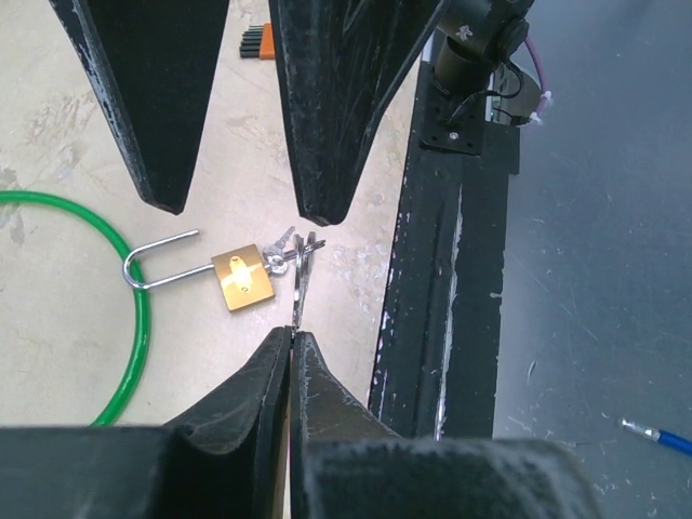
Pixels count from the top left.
### Need to know the nearer one: pixel (177, 137) or pixel (657, 221).
[A] pixel (657, 221)
[B] pixel (177, 137)
[B] pixel (177, 137)

### How far into the scene is pixel (128, 488), counting from the camera?
[A] 10.6 cm
[B] 1.6 cm
[C] 5.6 cm
[D] 3.0 cm
[D] 3.0 cm

### Tell me how far into the scene pixel (679, 385) sits, measured from the camera.
[A] 164.3 cm
[B] 85.9 cm
[C] 45.0 cm
[D] 314.0 cm
[C] 45.0 cm

### what is distance of pixel (465, 296) to the camera
[A] 46.0 cm
[B] 90.7 cm
[A] 46.0 cm

### Does pixel (427, 370) sit beyond the 30 cm mark from the camera?
[A] No
[B] Yes
[B] Yes

### From where this photo was taken, how far away is pixel (484, 216)?
[A] 181.8 cm
[B] 95.0 cm
[C] 49.6 cm
[C] 49.6 cm

